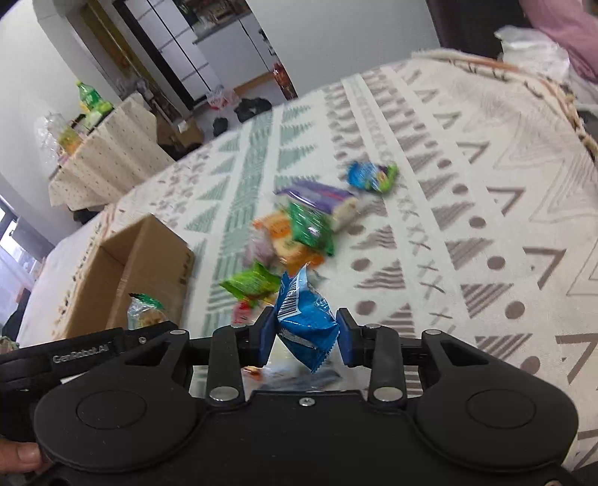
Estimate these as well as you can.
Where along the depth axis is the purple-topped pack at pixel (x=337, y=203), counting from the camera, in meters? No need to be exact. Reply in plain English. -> From where the picture was taken, the purple-topped pack at pixel (x=337, y=203) is about 0.28 meters away.
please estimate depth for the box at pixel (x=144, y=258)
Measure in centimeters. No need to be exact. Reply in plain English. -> Seen from the camera, the box at pixel (x=144, y=258) lies at a depth of 28 centimeters.
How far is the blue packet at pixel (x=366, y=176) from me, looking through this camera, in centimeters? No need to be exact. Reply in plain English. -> From where the picture was taken, the blue packet at pixel (x=366, y=176) is about 30 centimeters away.
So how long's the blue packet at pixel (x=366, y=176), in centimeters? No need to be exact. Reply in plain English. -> Measured along its longest side, the blue packet at pixel (x=366, y=176) is about 6 centimeters.
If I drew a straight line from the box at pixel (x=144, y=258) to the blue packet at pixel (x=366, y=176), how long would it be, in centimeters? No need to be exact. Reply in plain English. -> Taking depth into account, the box at pixel (x=144, y=258) and the blue packet at pixel (x=366, y=176) are 27 centimeters apart.
